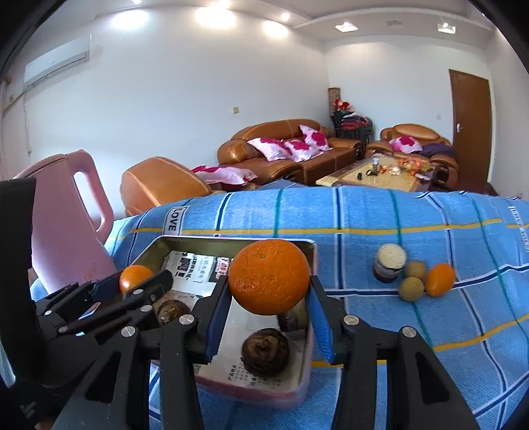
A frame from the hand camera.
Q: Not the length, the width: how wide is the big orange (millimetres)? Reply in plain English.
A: I'd say 45 mm.
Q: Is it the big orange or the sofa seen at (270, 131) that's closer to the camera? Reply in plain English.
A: It looks like the big orange is nearer.
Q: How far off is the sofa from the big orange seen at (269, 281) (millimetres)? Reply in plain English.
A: I get 2670 mm.
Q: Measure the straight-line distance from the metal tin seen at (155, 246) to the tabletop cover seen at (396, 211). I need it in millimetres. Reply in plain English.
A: Looks like 315 mm.
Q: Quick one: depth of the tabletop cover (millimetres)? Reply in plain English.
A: About 223 mm from the camera.
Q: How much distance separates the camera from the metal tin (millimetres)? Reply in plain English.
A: The metal tin sits about 236 mm away.
